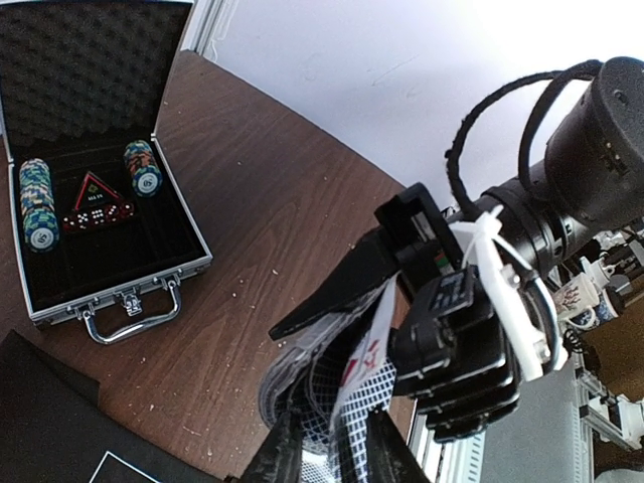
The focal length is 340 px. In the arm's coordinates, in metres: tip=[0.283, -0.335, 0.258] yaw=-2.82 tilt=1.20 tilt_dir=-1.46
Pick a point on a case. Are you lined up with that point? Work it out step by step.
Case: pixel (86, 65)
Going straight down, the gripper lands at: (334, 424)
Error right in the image ≈ -0.251 m
Error up in the image ≈ 0.293 m
Image right, in the arm's axes = (cos(yaw), sin(yaw)) = (cos(-2.82), sin(-2.82)) = (-0.949, -0.316)
Image up, in the arm's axes = (-sin(yaw), cos(yaw)) = (0.316, -0.949)
Move = error right · image right + error up · image up = -0.251 · (-0.949, -0.316) + 0.293 · (0.316, -0.949) = (0.331, -0.199) m
Target = tip + move = (0.283, -0.335) + (0.331, -0.199) = (0.614, -0.534) m
Distance to move = √(0.331² + (-0.199)²) = 0.386 m
Lined up (within 0.02 m)? 0.386 ≥ 0.02, so no
